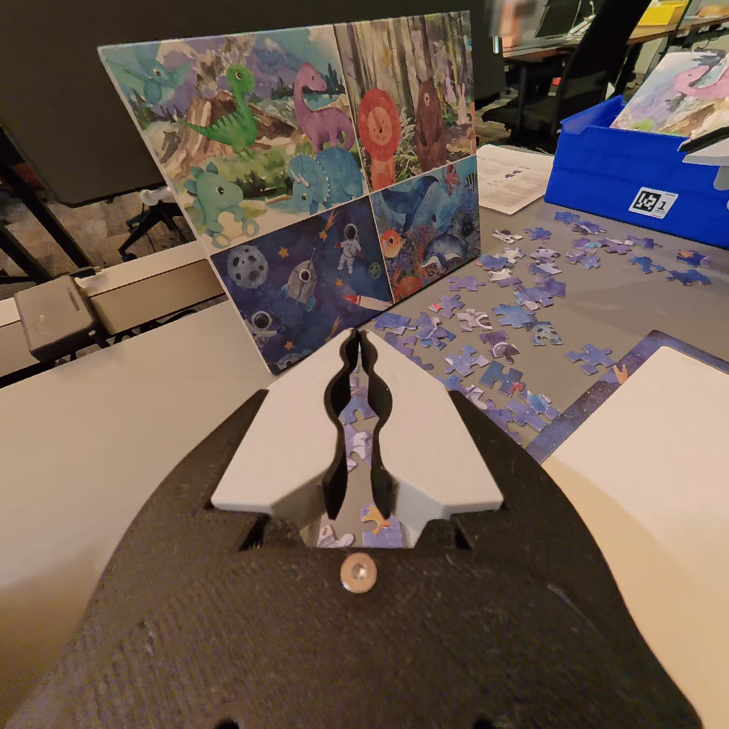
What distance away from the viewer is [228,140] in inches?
8.07

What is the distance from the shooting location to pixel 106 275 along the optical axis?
1.340ft

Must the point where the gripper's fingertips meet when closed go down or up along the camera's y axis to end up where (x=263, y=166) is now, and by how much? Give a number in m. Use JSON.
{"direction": "up", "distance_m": 0.129}

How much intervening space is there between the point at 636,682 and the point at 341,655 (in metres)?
0.040

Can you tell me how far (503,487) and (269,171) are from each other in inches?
9.91

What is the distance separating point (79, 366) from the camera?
29.9 centimetres

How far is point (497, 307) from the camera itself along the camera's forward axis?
0.325 m

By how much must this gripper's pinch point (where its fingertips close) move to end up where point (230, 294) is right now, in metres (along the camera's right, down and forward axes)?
(-0.103, -0.039, 0.081)

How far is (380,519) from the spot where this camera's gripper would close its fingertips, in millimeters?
123

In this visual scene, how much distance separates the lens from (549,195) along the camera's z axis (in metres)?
0.478

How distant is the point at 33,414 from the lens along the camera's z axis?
0.867ft

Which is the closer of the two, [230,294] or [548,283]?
[230,294]

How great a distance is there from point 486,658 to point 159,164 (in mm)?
265

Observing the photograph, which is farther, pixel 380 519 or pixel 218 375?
pixel 218 375

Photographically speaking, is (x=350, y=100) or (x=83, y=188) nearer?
(x=83, y=188)

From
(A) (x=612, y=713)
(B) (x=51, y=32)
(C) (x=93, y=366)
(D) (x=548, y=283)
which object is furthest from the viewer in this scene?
(D) (x=548, y=283)

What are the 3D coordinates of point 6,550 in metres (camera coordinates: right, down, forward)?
(-0.228, 0.119, 0.195)

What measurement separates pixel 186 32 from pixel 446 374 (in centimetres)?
30.3

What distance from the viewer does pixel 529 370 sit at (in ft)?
0.885

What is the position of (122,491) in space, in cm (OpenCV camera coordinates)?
(-17.2, 9.0, 21.7)

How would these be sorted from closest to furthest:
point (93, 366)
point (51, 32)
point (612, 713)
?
point (612, 713), point (51, 32), point (93, 366)

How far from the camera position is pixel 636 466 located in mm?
209

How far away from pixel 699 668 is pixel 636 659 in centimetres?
18.7

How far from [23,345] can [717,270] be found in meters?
0.767

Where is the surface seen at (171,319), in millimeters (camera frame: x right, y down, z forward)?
(-238, -56, 378)

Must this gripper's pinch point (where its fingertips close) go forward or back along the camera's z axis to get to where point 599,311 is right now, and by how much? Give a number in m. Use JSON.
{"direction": "forward", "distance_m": 0.162}

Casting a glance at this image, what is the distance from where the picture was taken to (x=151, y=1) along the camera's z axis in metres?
0.188
